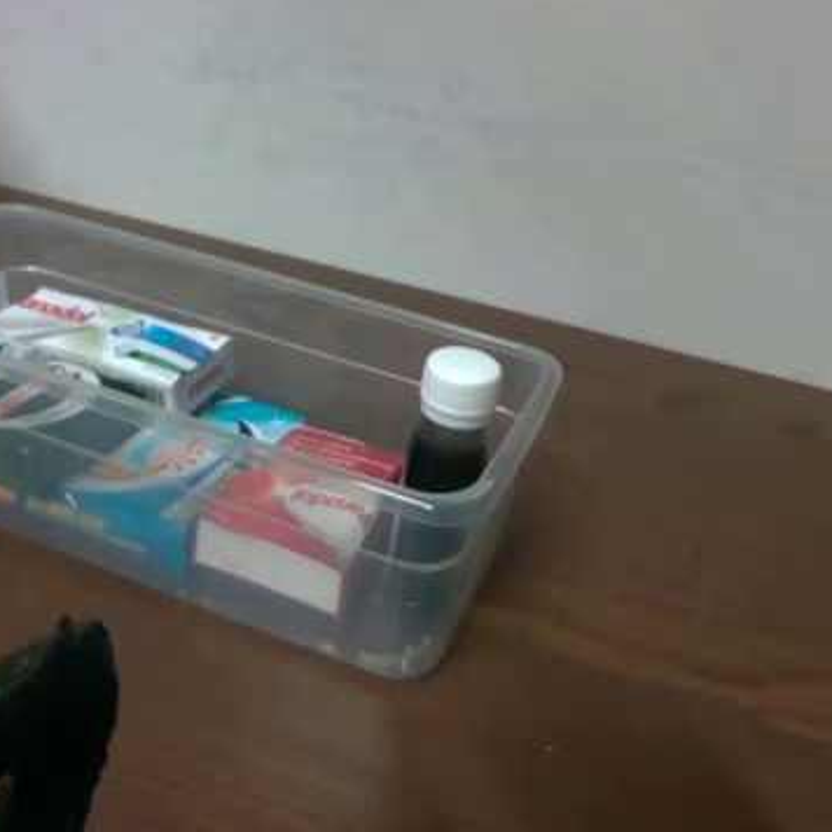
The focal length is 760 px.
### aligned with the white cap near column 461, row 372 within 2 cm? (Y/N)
N

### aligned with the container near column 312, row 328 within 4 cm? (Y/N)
N

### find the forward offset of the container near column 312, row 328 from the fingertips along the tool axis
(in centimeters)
28.1 cm

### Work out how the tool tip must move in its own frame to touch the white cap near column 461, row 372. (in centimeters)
1.1 cm to the left, 3.4 cm down and 18.9 cm forward

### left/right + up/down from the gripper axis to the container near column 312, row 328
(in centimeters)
8.8 cm to the left and 4.7 cm down

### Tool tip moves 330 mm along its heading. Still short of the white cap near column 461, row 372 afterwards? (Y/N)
N

